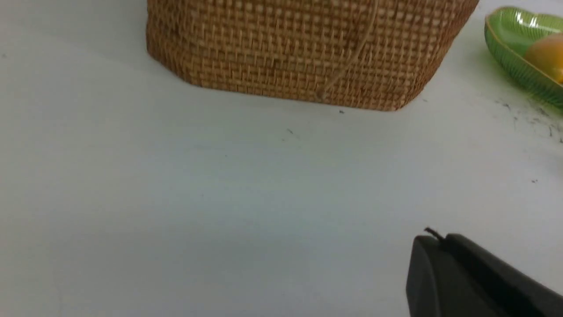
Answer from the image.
Looking at this photo, what's the depth of the spot at (x=331, y=272)? Measure in inches. A rough figure will do.

9 inches

In this picture, how far from the camera is the spot at (x=155, y=289)? Measure in inches. A rough figure will do.

8 inches

What depth does the camera see the spot at (x=175, y=28) at? Measure in inches. A rough figure will do.

12 inches

Which is the far one, the spot at (x=231, y=24) or the spot at (x=408, y=125)?

the spot at (x=408, y=125)

